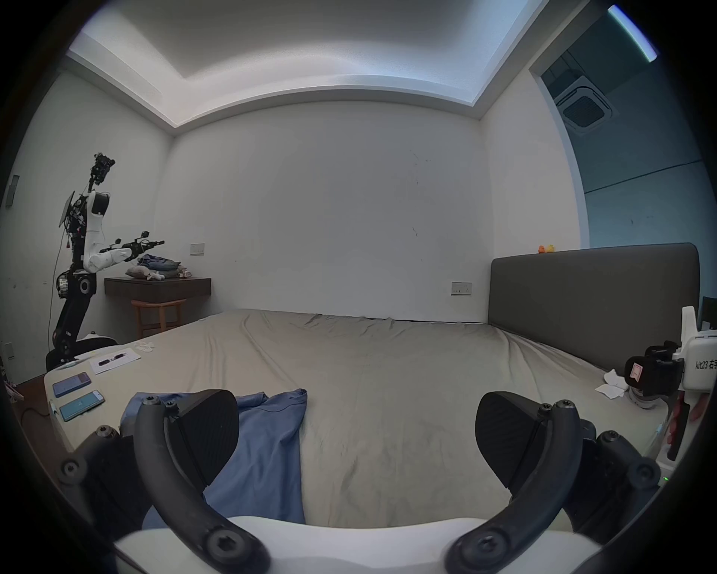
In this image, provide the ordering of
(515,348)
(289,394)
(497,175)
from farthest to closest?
(497,175)
(515,348)
(289,394)

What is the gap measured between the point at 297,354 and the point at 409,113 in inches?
78.52

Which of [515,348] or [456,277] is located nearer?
[515,348]

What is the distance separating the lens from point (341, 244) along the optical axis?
1.49 meters

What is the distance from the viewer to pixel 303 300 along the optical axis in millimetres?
1513

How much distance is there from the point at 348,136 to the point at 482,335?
1.73m

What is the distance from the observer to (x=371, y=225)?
147.4cm

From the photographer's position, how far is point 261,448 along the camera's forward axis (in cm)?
27.6

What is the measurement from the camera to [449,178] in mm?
1442

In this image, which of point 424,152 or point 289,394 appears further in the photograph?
point 424,152

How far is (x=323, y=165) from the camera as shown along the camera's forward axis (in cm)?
144.2

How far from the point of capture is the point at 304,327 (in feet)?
3.84

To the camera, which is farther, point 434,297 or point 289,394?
point 434,297

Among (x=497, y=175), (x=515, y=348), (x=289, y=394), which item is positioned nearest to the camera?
(x=289, y=394)

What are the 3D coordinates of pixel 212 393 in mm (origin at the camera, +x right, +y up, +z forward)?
(-61, -43, 67)

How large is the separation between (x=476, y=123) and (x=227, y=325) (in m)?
2.57

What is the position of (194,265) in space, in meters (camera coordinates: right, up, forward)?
(-1.436, 0.198, 1.499)

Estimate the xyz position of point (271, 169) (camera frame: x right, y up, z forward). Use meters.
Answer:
(-0.701, 0.950, 1.442)

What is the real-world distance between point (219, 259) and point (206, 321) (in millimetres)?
665

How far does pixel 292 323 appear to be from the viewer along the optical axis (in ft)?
4.04

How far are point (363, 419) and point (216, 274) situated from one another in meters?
1.66

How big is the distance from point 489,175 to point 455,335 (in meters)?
1.40

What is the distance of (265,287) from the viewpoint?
150.9cm
